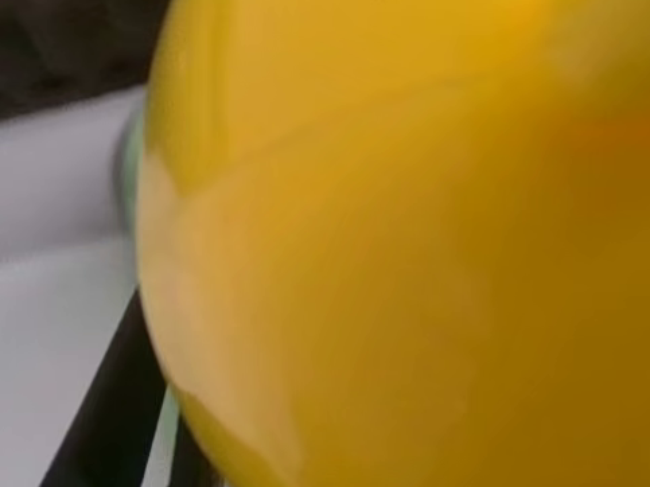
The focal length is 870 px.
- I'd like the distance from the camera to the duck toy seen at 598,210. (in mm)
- roughly 69 mm
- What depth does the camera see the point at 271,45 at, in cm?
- roughly 7.7 cm
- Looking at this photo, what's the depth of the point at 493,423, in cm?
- roughly 7.2 cm
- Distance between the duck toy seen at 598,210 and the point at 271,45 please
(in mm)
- roughly 31 mm
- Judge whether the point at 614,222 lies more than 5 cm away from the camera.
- yes
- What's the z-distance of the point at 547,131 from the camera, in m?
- roughly 0.069 m
